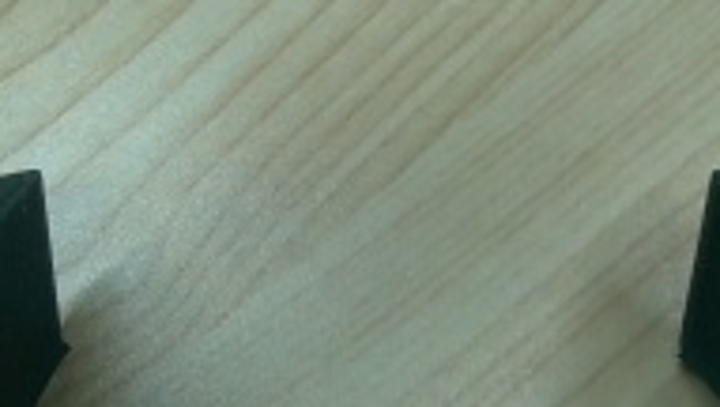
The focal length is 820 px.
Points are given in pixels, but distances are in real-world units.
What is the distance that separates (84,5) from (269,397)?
68 mm

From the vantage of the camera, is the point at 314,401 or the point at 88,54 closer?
the point at 314,401

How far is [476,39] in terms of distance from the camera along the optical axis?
0.126 m

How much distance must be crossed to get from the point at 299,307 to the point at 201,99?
3.5 cm

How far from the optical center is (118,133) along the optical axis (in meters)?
0.115

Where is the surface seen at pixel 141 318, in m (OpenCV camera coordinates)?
(-0.028, 0.015, 0.104)

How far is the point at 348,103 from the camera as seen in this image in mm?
119

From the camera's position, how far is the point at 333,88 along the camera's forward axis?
0.120m

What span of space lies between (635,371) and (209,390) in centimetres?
5.3

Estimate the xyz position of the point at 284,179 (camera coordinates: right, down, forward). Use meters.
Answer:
(-0.011, -0.003, 0.114)

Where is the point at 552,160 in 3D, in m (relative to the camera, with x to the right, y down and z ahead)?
(0.027, -0.006, 0.117)

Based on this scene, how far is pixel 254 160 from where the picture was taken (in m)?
0.115

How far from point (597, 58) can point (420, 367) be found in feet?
0.182

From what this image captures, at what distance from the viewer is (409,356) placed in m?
0.104

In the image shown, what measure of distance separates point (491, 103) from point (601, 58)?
1.9 cm

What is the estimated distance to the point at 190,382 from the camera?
10.0cm

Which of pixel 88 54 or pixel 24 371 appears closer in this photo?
pixel 24 371

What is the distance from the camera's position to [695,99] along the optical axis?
123mm

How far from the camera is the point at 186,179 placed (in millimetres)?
113

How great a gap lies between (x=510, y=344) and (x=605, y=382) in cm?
1.2

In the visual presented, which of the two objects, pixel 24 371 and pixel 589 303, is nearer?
pixel 24 371
